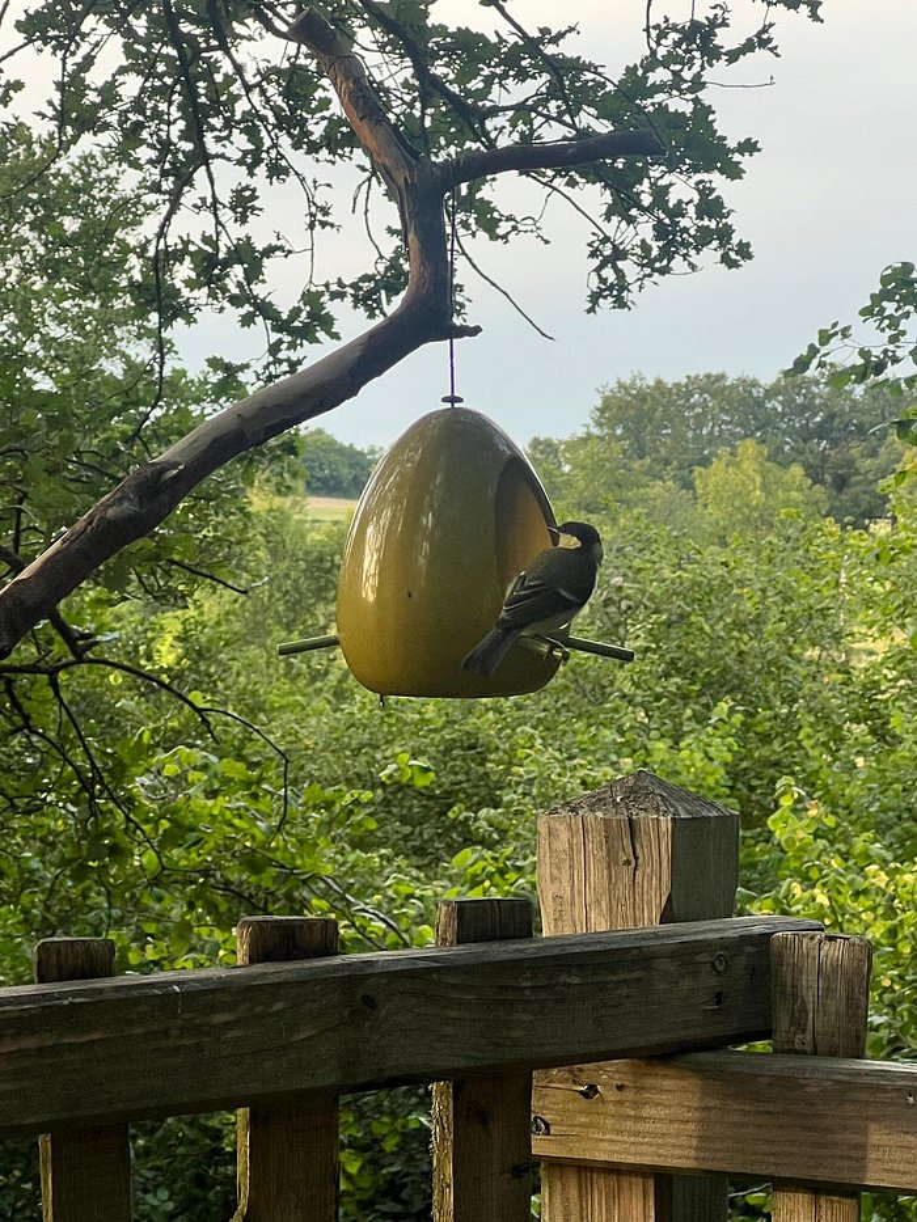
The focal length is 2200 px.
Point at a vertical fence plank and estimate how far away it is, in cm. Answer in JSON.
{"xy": [818, 1031], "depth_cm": 126.0}
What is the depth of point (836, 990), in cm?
125.9
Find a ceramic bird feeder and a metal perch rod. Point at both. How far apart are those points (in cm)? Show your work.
Ceramic bird feeder: at (443, 563), depth ~ 141.4 cm
Metal perch rod: at (525, 641), depth ~ 139.6 cm
Difference across the image ~ 7.2 cm
Depth difference = 141.4 - 139.6 = 1.8 cm
Total distance = sqrt(difference across the image**2 + depth difference**2) = sqrt(7.2**2 + 1.8**2) = 7.4 cm
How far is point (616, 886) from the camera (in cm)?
133.5
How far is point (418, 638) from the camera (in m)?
1.41
